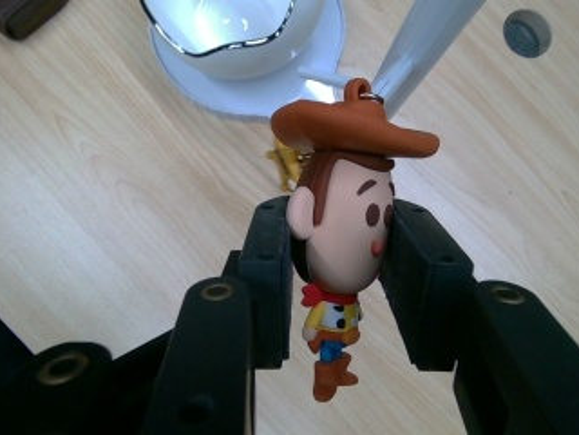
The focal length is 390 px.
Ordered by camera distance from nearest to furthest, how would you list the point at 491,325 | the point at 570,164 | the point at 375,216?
the point at 491,325, the point at 375,216, the point at 570,164

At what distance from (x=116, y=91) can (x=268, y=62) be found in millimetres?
145

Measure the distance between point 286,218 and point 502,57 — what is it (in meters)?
0.372

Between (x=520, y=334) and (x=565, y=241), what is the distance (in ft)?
1.195

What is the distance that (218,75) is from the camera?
294 millimetres

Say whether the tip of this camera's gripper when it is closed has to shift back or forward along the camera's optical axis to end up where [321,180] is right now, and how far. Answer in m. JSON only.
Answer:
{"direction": "back", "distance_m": 0.019}

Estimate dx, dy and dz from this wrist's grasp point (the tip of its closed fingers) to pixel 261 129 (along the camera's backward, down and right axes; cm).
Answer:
(-23.4, -8.3, -3.8)

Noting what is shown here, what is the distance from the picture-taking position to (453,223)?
34.6 centimetres

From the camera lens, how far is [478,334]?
0.066 meters

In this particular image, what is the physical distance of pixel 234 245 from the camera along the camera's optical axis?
0.335 m

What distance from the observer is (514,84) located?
0.363m

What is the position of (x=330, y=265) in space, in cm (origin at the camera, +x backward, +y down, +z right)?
(-9.2, 1.1, 1.0)

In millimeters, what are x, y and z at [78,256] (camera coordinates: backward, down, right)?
(-329, 32, -172)

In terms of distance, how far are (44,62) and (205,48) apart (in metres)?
0.140

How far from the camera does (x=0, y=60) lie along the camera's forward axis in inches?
13.47

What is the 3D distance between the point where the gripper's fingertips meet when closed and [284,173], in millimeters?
234

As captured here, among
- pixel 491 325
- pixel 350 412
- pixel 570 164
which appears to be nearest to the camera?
pixel 491 325

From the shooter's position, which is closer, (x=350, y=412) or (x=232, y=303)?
(x=232, y=303)

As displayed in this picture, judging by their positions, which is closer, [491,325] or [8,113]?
[491,325]

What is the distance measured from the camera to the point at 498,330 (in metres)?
0.060

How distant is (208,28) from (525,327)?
0.344 metres

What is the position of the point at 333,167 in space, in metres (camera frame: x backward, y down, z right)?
(-0.092, -0.012, 0.011)

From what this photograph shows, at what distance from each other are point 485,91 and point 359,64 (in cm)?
12.3

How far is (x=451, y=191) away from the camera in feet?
1.146

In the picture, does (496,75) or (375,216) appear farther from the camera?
(496,75)

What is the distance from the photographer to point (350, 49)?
0.357 m

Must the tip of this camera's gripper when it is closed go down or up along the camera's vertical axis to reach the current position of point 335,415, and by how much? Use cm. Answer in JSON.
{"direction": "down", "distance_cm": 15.9}
